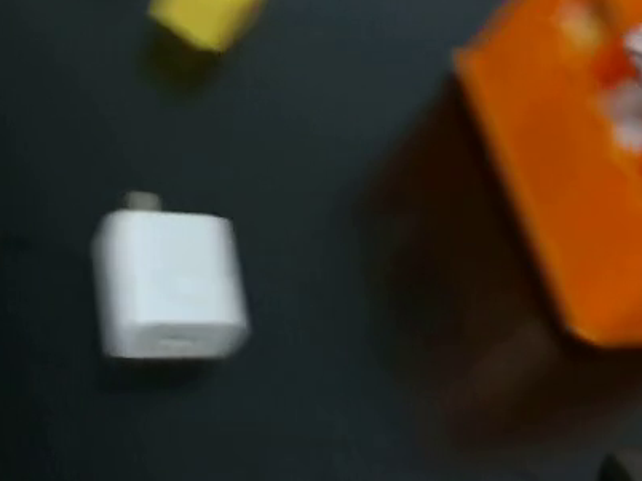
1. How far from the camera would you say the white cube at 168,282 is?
38.5 cm
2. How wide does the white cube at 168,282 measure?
5.8 cm
